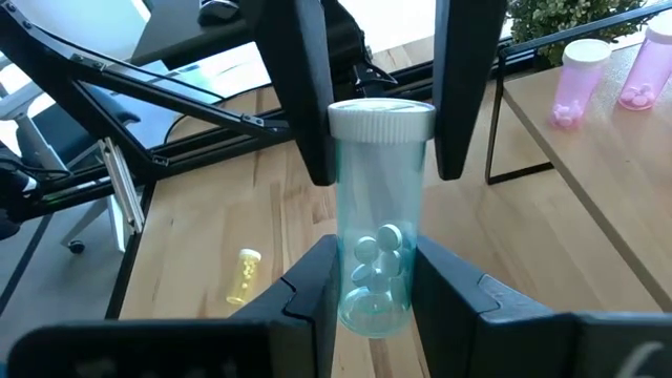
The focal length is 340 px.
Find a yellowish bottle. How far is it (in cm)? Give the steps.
Location: (242, 290)
Endpoints: (237, 305), (252, 250)
Apparent size = √((252 - 237)² + (305 - 250)²) = 57 px
Actual size ≈ 6.6 cm
Depth = focal length · actual size / apparent size = 340 · 6.6 / 57 = 39.4 cm
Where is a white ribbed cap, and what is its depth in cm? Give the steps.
Location: (368, 120)
Endpoints: (330, 120), (433, 120)
Apparent size = 433 - 330 = 103 px
Actual size ≈ 2.6 cm
Depth = focal length · actual size / apparent size = 340 · 2.6 / 103 = 8.6 cm
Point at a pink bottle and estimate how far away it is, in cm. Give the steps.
Location: (586, 54)
Endpoints: (556, 126), (592, 39)
Apparent size = √((592 - 556)² + (126 - 39)²) = 94 px
Actual size ≈ 6.5 cm
Depth = focal length · actual size / apparent size = 340 · 6.5 / 94 = 23.5 cm
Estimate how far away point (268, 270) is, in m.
0.426
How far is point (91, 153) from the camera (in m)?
1.355
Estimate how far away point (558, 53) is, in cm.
40.7
